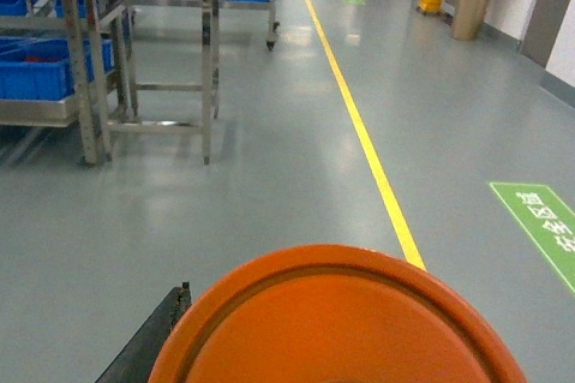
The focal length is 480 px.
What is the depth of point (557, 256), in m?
1.761
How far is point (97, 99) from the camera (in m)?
2.147
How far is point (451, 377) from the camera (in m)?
0.067
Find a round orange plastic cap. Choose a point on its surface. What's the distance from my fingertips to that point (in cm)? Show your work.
Where the fingertips would meet: pixel (276, 301), depth ≈ 10.1 cm
Round orange plastic cap: pixel (329, 355), depth ≈ 6.7 cm
Ahead = object depth - fingertip depth = 6.7 - 10.1 = -3.4 cm
Right of the fingertips ≈ 0.4 cm
Down from the fingertips ≈ 0.0 cm
Straight-line distance = sqrt(ahead^2 + right^2 + down^2) = sqrt((-3.4)^2 + 0.4^2 + 0.0^2) = 3.4 cm
